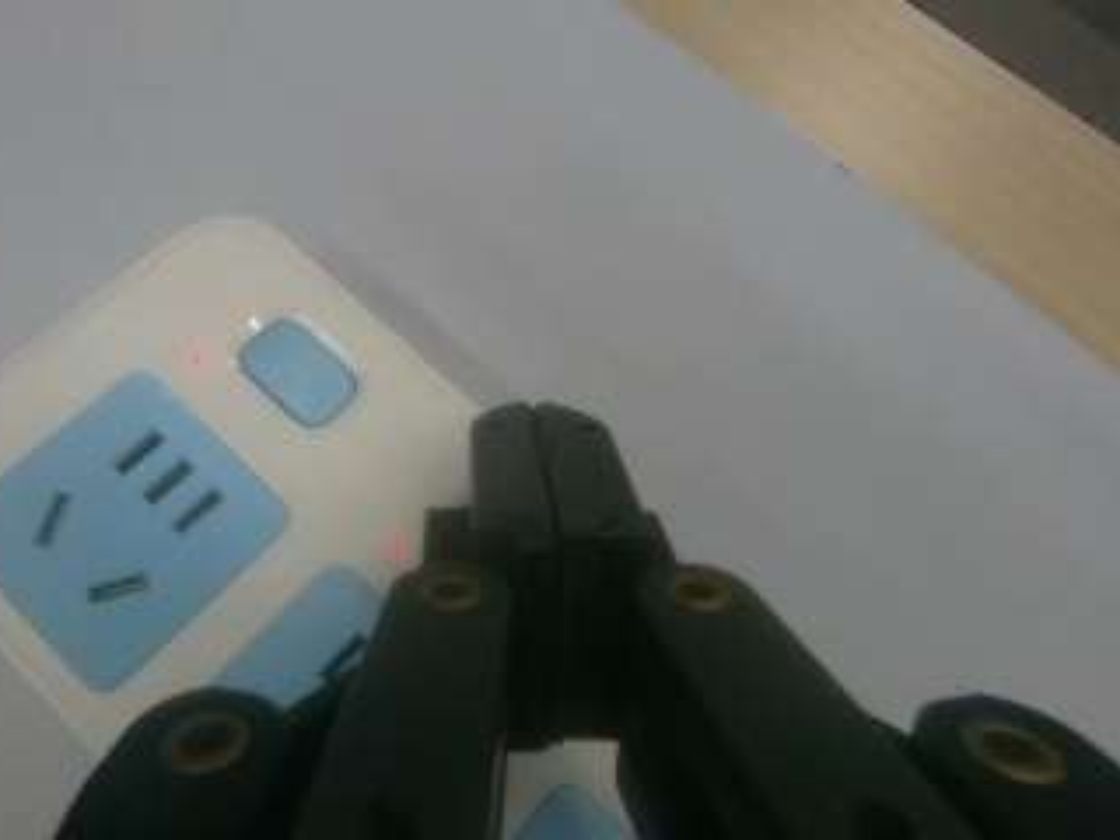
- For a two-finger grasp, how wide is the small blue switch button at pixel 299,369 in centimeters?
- ~1.2cm
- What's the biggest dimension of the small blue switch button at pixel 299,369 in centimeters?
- ~1.8cm
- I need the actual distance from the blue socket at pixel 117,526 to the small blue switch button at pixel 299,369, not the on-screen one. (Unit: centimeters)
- ~3.4cm
